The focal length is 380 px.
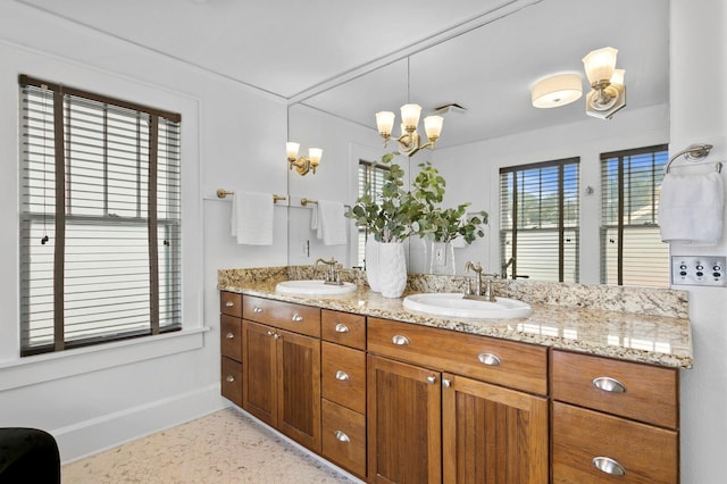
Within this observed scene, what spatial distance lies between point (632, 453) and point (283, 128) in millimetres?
2880

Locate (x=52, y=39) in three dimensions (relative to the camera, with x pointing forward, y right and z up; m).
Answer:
(1.99, -1.64, 1.07)

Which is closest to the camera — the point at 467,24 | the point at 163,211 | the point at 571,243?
the point at 571,243

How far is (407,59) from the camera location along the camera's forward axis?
2277 mm

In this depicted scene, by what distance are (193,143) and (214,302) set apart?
110 centimetres

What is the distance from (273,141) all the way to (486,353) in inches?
93.4

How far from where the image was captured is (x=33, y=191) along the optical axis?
1.94 metres

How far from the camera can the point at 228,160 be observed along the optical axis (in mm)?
2721

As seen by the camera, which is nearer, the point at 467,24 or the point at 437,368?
the point at 437,368

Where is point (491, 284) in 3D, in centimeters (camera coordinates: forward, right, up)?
(181, 61, -20)

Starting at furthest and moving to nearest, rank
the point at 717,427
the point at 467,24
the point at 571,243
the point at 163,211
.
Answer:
1. the point at 163,211
2. the point at 467,24
3. the point at 571,243
4. the point at 717,427

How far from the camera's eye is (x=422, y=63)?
2223 millimetres

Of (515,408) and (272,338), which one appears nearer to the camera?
(515,408)

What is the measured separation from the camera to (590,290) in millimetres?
1625

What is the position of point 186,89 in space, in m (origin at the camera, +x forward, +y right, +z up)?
(2.51, -1.18, 1.02)

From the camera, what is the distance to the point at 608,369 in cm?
106

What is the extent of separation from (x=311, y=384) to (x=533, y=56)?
199 centimetres

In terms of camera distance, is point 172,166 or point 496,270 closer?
point 496,270

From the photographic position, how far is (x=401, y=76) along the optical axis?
7.66 ft

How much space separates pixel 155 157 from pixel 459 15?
6.41 feet

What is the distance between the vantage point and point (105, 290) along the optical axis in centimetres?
217

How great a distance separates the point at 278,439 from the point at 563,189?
2092 mm

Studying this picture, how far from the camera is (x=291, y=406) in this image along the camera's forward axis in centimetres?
204
